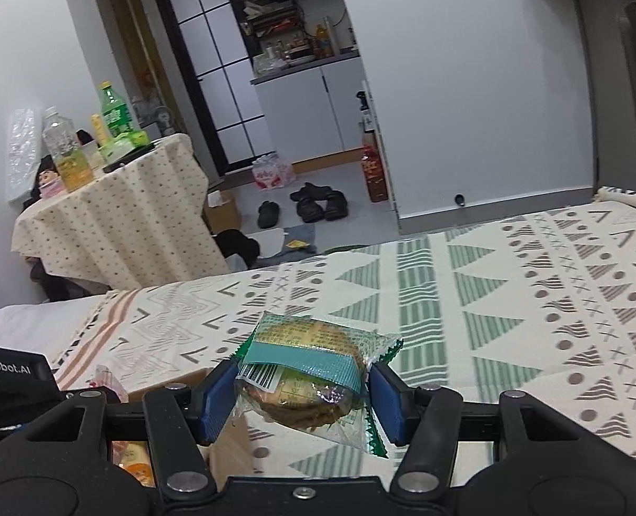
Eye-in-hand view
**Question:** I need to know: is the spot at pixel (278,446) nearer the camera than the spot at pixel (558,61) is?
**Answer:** yes

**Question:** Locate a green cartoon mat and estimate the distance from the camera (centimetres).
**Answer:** can't see any green cartoon mat

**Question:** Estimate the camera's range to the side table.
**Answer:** 84.2 cm

